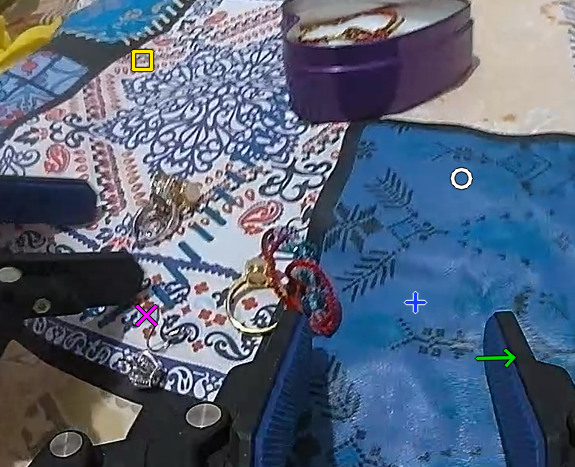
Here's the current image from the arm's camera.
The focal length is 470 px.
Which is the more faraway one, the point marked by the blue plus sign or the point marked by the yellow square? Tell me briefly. Looks like the point marked by the yellow square.
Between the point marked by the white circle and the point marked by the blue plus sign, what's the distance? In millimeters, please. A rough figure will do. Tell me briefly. It comes to 52 mm.
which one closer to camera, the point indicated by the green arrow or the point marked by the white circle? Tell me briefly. The nearer one is the point indicated by the green arrow.
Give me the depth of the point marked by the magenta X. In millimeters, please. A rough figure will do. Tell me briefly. Roughly 150 mm.
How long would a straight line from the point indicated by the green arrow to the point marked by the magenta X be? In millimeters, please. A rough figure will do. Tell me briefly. That's roughly 112 mm.
